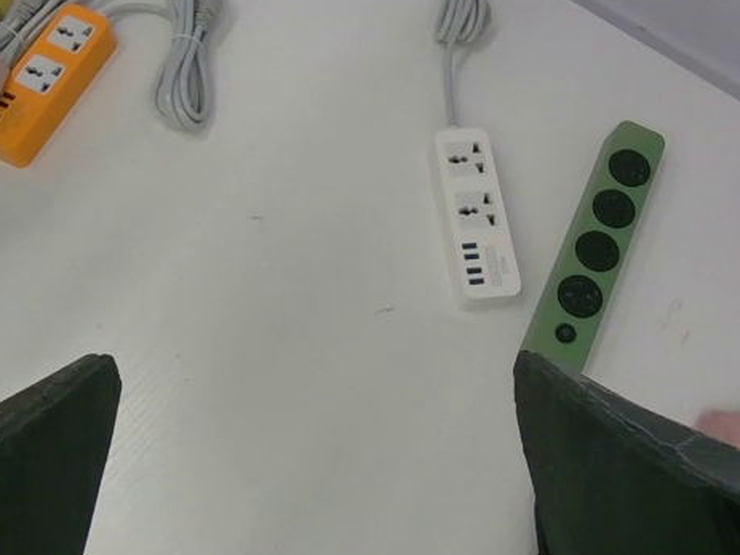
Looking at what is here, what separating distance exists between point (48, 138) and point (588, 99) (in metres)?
0.503

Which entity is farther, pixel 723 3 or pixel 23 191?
pixel 723 3

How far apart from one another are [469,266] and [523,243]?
0.072 m

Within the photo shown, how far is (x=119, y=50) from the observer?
642mm

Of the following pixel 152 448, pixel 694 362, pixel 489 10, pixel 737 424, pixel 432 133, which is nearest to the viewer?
pixel 152 448

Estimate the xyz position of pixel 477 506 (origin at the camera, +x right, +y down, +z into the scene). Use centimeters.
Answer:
(8.0, 17.3, 52.8)

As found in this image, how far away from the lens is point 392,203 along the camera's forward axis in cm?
61.3

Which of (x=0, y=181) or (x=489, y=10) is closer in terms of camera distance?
(x=0, y=181)

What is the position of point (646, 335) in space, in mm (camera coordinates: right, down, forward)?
(230, 48, 594)

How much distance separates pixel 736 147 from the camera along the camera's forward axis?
67.3 cm

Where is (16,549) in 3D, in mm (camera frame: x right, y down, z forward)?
(-51, 39, 96)

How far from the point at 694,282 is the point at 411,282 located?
24.7 cm

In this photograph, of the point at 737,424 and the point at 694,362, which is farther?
the point at 694,362

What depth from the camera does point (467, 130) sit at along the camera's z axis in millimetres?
613

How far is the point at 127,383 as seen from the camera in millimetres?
532

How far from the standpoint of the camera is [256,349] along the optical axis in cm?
55.3

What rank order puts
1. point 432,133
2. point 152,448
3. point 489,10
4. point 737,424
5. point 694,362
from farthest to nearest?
point 489,10, point 432,133, point 694,362, point 737,424, point 152,448

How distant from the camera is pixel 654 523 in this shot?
0.089m

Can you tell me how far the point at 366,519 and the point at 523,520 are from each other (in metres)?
0.119

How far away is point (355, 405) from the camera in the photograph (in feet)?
1.789

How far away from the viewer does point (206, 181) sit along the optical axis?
60.3cm

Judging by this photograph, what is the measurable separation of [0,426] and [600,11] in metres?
0.752

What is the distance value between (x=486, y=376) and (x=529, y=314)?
0.067 meters
